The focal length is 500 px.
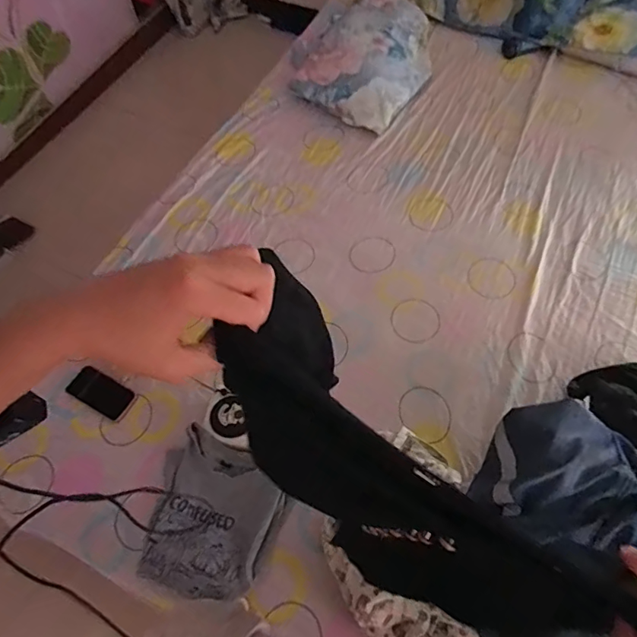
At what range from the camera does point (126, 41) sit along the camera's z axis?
2157 millimetres

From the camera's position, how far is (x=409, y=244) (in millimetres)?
1222

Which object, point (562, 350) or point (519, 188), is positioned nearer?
point (562, 350)

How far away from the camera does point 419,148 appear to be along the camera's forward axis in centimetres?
140.6

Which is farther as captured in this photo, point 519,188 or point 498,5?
point 498,5

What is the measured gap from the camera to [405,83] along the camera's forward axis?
1455mm

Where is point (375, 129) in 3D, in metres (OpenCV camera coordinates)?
(0.160, -0.526, 1.384)

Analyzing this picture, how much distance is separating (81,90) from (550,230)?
191.6cm

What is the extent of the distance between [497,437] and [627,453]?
162mm

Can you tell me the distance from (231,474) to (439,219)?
0.81 meters

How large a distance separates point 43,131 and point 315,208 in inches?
53.17

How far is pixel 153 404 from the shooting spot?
40.41 inches

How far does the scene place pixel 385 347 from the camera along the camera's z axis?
3.516 ft

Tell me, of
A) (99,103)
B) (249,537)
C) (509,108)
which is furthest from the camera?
(99,103)

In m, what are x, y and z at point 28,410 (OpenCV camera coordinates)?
(-0.212, 0.068, 0.363)

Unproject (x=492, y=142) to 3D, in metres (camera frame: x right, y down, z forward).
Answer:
(0.503, -0.507, 1.430)

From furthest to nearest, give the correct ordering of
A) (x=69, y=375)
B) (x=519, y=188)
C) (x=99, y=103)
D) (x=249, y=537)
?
(x=99, y=103), (x=519, y=188), (x=69, y=375), (x=249, y=537)

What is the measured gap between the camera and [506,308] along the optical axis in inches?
44.20

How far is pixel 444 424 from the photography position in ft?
3.22

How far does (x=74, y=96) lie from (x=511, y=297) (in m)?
1.91

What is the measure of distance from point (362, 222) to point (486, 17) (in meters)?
0.94

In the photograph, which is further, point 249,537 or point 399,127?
point 399,127

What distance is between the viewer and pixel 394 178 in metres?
1.35
